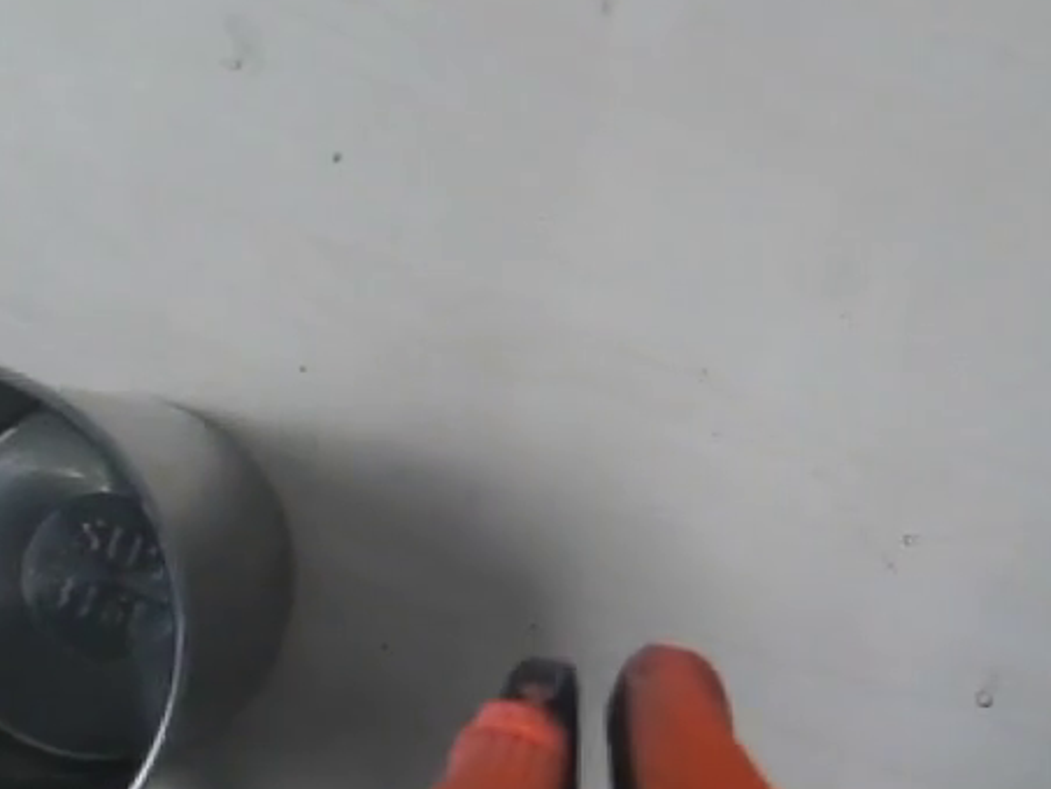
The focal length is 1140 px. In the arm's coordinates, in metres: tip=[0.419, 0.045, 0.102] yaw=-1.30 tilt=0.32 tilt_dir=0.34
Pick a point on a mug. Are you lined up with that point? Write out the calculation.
Mug: pixel (45, 622)
Going straight down, the gripper lands at: (611, 558)
Error right in the image ≈ -0.117 m
Error up in the image ≈ -0.014 m
Image right, in the arm's axes = (cos(yaw), sin(yaw)) = (cos(-1.30), sin(-1.30)) = (0.267, -0.964)
Image up, in the arm's axes = (-sin(yaw), cos(yaw)) = (0.964, 0.267)
Move = error right · image right + error up · image up = -0.117 · (0.267, -0.964) + (-0.014) · (0.964, 0.267) = (-0.045, 0.109) m
Goal = tip + move = (0.419, 0.045) + (-0.045, 0.109) = (0.374, 0.154) m
Length of the move = √((-0.045)² + 0.109²) = 0.118 m
Lined up (within 0.02 m)? 0.118 ≥ 0.02, so no
